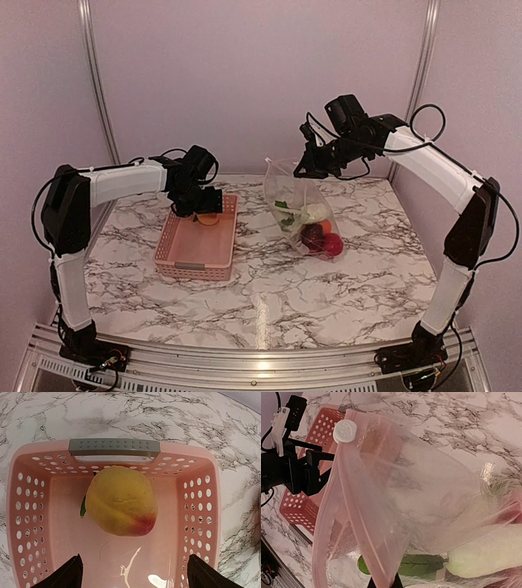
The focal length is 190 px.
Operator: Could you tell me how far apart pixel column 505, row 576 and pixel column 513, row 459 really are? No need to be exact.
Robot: ~0.20 m
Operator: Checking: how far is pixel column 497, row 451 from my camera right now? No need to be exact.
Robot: Somewhere near 0.31 m.
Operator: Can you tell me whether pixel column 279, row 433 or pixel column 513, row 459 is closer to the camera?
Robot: The closer one is pixel column 279, row 433.
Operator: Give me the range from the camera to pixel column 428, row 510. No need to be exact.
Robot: Somewhere near 0.32 m.
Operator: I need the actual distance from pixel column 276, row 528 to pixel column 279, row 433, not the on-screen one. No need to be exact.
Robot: I get 0.43 m.
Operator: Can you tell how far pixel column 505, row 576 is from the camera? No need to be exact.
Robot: I'd estimate 0.25 m.
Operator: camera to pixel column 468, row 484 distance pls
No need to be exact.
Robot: Around 0.32 m.
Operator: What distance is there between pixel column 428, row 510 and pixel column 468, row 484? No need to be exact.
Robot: Roughly 0.09 m.
